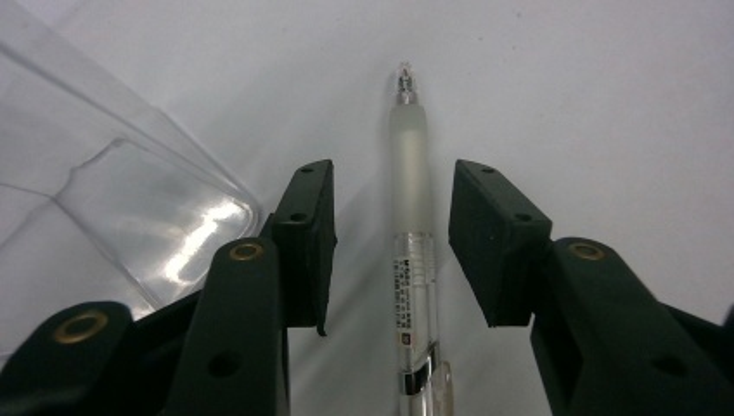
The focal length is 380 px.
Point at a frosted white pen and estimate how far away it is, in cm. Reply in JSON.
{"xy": [424, 373], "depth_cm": 10.3}
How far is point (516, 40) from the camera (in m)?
0.13
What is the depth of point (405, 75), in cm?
12.4
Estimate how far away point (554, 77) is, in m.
0.12
